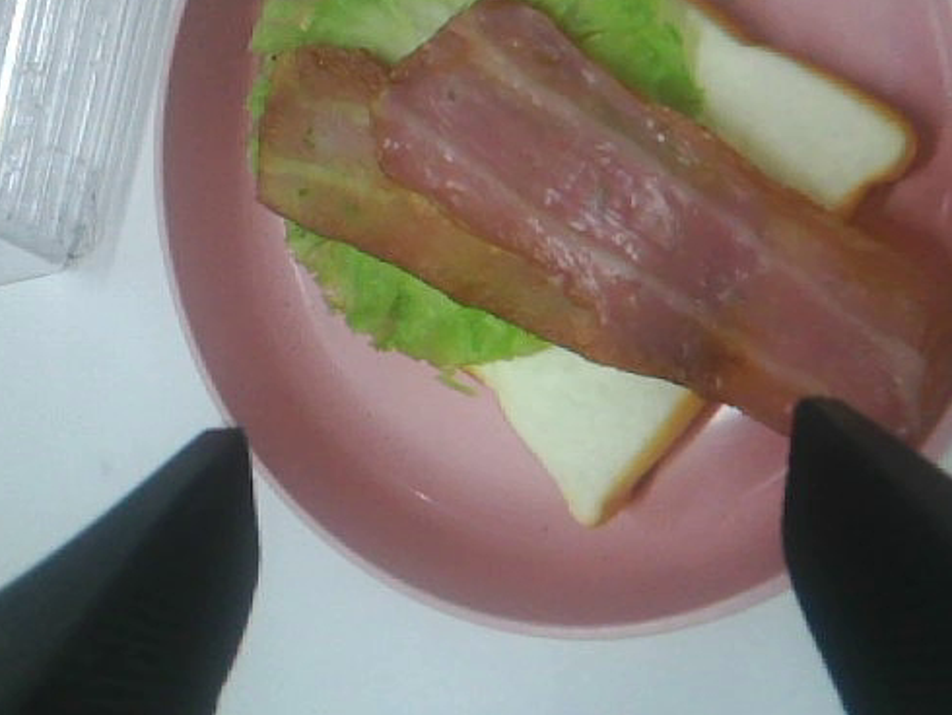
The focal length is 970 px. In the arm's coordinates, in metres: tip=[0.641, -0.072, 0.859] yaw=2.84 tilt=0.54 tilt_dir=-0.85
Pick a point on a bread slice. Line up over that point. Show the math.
Bread slice: at (599, 422)
Where the gripper would land: (679, 354)
Gap right in the image ≈ -0.019 m
Gap up in the image ≈ -0.020 m
Image right, in the arm's axes = (cos(yaw), sin(yaw)) = (cos(2.84), sin(2.84)) = (-0.955, 0.297)
Image up, in the arm's axes = (-sin(yaw), cos(yaw)) = (-0.297, -0.955)
Move = gap right × image right + gap up × image up = -0.019 × (-0.955, 0.297) + (-0.020) × (-0.297, -0.955) = (0.024, 0.013) m
New position = tip + move = (0.641, -0.072) + (0.024, 0.013) = (0.665, -0.059) m
Length of the move = √(0.024² + 0.013²) = 0.027 m
Lined up already (within 0.02 m)? 0.027 ≥ 0.02, so no
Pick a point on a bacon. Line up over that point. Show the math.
Bacon: at (723, 286)
Where the gripper would land: (679, 354)
Gap right in the image ≈ 0.009 m
Gap up in the image ≈ 0.014 m
Image right, in the arm's axes = (cos(yaw), sin(yaw)) = (cos(2.84), sin(2.84)) = (-0.955, 0.297)
Image up, in the arm's axes = (-sin(yaw), cos(yaw)) = (-0.297, -0.955)
Move = gap right × image right + gap up × image up = 0.009 × (-0.955, 0.297) + 0.014 × (-0.297, -0.955) = (-0.013, -0.011) m
New position = tip + move = (0.641, -0.072) + (-0.013, -0.011) = (0.628, -0.083) m
Length of the move = √((-0.013)² + (-0.011)²) = 0.017 m
Lined up already (within 0.02 m)? 0.017 < 0.02, so yes
